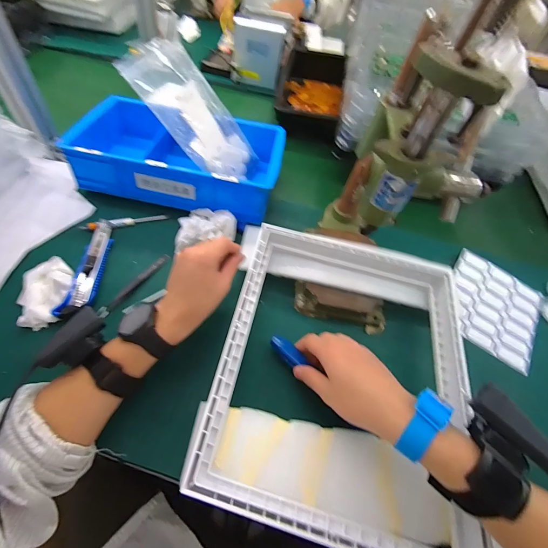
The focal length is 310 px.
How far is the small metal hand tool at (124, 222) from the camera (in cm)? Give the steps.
Edge pixels: (79, 227), (168, 217)
Actual size parallel to the image plane: about 15.3 cm
Size in the image = sqrt((168 - 79)^2 + (227 - 217)^2) = 90 px
Depth = focal length * actual size / size in the image = 310 * 15.3 / 90 = 52.7 cm
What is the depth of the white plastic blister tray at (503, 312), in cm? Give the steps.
Edge pixels: (462, 249), (526, 375)
Actual size parallel to the image plane: about 22.1 cm
Size in the image = sqrt((526 - 462)^2 + (375 - 249)^2) = 141 px
Depth = focal length * actual size / size in the image = 310 * 22.1 / 141 = 48.6 cm
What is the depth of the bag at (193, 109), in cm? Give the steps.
Edge pixels: (135, 44), (244, 178)
Actual size parallel to the image plane: about 29.1 cm
Size in the image = sqrt((244 - 135)^2 + (178 - 44)^2) = 173 px
Depth = focal length * actual size / size in the image = 310 * 29.1 / 173 = 52.1 cm
